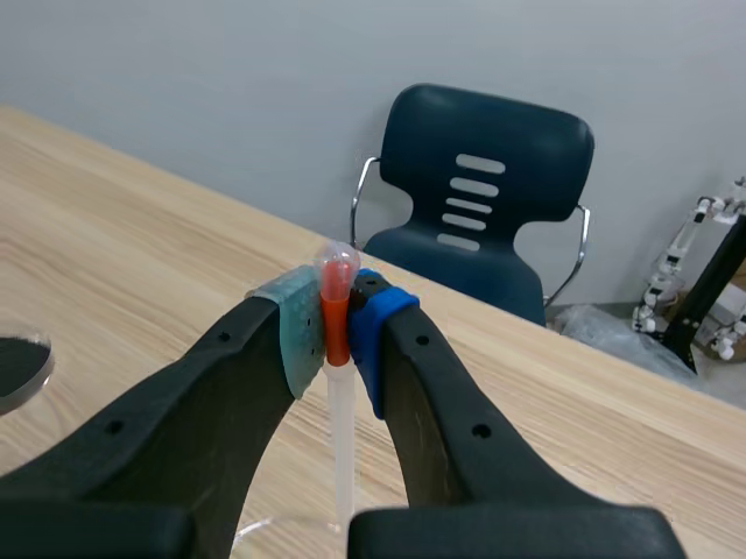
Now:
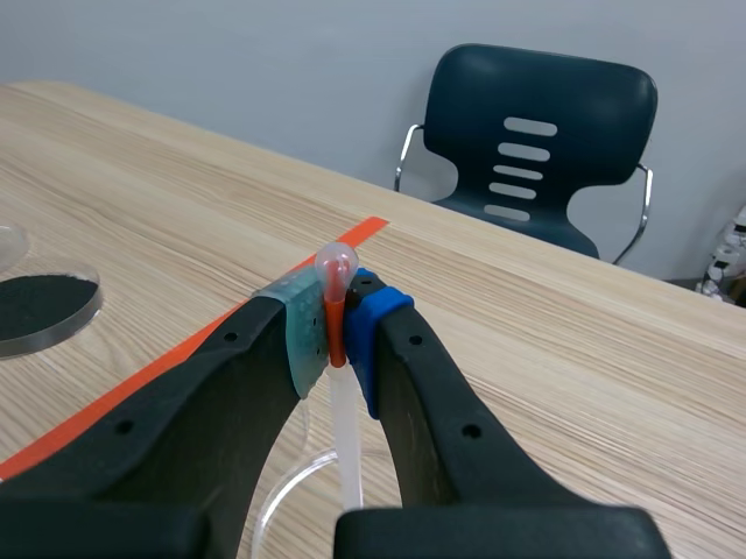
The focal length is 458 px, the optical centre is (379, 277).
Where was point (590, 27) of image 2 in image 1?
[537, 72]
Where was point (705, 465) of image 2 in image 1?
hidden
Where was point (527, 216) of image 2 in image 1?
[477, 245]
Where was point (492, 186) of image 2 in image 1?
[445, 217]
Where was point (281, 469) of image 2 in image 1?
hidden
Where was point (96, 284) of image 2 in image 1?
[48, 348]
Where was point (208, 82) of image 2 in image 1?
[167, 107]
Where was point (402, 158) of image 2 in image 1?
[359, 189]
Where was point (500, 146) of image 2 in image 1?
[452, 180]
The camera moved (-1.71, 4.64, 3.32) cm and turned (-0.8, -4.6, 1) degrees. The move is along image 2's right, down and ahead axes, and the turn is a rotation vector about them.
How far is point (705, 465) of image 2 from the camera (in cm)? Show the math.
In image 1: hidden, so can't triangulate
Depth by eye: about 24.4 cm
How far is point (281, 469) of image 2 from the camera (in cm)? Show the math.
In image 1: hidden, so can't triangulate
Depth by eye: about 21.9 cm
